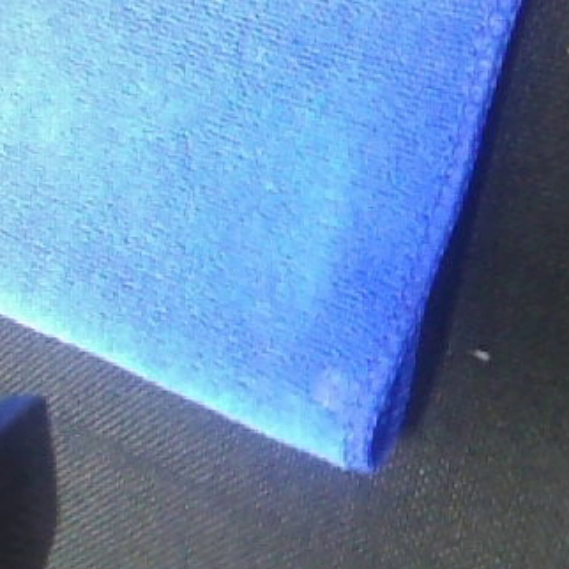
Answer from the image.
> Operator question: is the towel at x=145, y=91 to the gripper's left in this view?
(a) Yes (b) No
a
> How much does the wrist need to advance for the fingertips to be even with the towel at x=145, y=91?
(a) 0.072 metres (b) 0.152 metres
a
